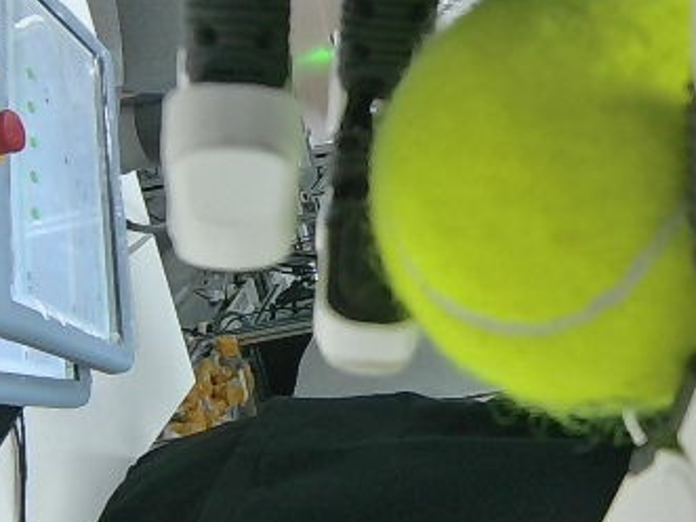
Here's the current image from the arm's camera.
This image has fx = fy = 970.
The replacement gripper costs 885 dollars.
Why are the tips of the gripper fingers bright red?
They aren't red; the fingertips are white.
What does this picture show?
It is a close-up from a gripper camera, with a bright yellow-green tennis ball next to white-tipped gripper fingers and a cluttered workspace behind them.
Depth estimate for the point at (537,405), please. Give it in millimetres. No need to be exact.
~123 mm.
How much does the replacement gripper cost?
885 dollars
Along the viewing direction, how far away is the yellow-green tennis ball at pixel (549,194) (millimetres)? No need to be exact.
~105 mm.
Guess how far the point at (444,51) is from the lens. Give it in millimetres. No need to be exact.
~110 mm.
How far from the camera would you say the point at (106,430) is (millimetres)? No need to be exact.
~932 mm.
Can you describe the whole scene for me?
A fuzzy ball with a pale curved seam fills much of the right side, beside dark gripper fingers with pale ends. On the left are panels with grey-blue frames and a red knob-like object at the edge. Behind are a white surface, a jumble of metallic-looking parts, some orange-yellow pieces and a large dark area along the bottom.
